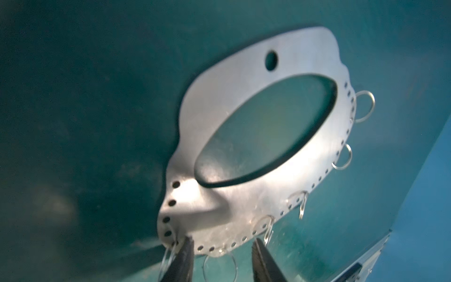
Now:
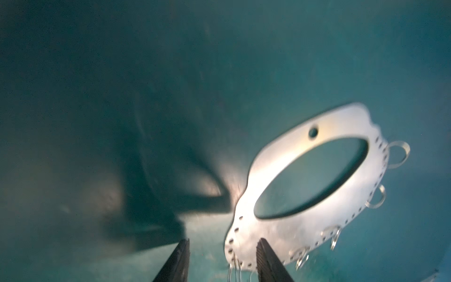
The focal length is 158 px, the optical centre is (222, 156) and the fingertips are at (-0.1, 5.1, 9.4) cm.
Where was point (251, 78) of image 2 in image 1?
out of view
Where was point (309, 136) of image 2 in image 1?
[266, 66]
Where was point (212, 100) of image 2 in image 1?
out of view
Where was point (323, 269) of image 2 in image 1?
[293, 241]
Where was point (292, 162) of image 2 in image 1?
[246, 101]
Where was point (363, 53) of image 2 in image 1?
out of view
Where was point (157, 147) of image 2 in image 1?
out of view
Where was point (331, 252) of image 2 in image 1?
[300, 222]
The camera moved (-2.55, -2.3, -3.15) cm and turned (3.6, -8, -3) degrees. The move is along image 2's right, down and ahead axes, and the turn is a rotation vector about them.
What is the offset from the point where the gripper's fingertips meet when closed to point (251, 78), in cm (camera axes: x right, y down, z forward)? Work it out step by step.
Match in image 1: out of view, so can't triangulate
Estimated depth: about 8.4 cm
Right of the camera: about 1.6 cm
Down from the camera: about -3.8 cm
From the fingertips = (right, down, depth) - fingertips = (1.6, -3.8, 8.4) - (-0.1, 5.1, 9.4) = (1.7, -8.9, -1.0) cm
If I closed now, would that point be between the fingertips? no
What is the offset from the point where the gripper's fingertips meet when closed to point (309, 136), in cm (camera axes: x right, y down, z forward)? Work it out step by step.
Match in image 1: (266, 66)
Lens distortion: small
Without the rotation = (266, 66) rotated by (-3.6, 8, 3) degrees = (294, 78)
Disparity in y = 78 - 136 = -58 px
Pixels from centre = 78 - 156 = -78 px
Depth = (focal length * move down - pixels from centre * move ahead) / disparity = (158 * (-2.3) - (-78) * (-3.15)) / (-58) = (-363.4 - 245.7) / (-58) = -609.1 / (-58) = 10.5 cm
Right of the camera = (x - centre x) * depth / focal length = (309 - 222) * 10.5 / 158 = 5.8 cm
Down from the camera = (y - centre y) * depth / focal length = (136 - 156) * 10.5 / 158 = -1.3 cm
From the fingertips = (right, down, depth) - fingertips = (5.8, -1.3, 10.5) - (-0.1, 5.1, 9.4) = (5.9, -6.4, 1.1) cm
If I closed now, would that point be between the fingertips? no
